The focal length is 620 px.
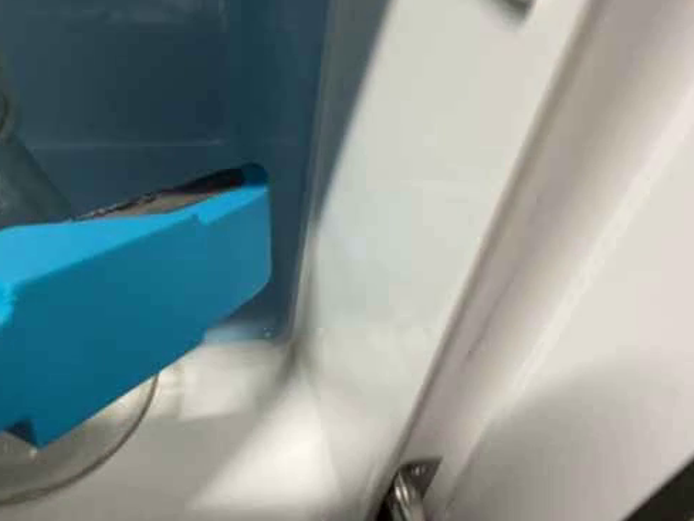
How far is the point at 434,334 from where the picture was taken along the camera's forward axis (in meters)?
0.12

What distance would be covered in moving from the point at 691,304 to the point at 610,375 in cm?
1.9

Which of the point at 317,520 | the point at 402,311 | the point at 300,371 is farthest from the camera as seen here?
the point at 300,371

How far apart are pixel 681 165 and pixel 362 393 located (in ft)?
0.33

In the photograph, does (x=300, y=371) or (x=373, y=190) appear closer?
(x=373, y=190)

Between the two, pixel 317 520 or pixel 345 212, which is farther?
pixel 317 520

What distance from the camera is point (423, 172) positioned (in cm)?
11.4

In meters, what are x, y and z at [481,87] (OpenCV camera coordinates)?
(0.020, -0.025, 0.093)

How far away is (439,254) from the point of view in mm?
111

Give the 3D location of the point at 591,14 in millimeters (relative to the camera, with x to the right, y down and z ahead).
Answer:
(28, -28, 74)

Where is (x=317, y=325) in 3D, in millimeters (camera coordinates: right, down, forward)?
(-9, 21, 195)

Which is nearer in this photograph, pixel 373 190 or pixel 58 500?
pixel 373 190

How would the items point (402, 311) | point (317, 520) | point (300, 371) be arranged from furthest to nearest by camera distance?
point (300, 371)
point (317, 520)
point (402, 311)

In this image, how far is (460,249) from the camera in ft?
0.34

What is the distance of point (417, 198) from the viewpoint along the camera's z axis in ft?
0.39

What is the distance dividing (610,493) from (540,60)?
0.234 ft

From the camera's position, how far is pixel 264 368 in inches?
8.64

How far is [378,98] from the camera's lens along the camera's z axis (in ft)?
0.43

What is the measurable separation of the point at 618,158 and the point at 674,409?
0.04 meters

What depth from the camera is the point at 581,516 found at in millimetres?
111

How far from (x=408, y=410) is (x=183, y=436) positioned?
3.81 inches

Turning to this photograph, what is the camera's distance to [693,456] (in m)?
0.09
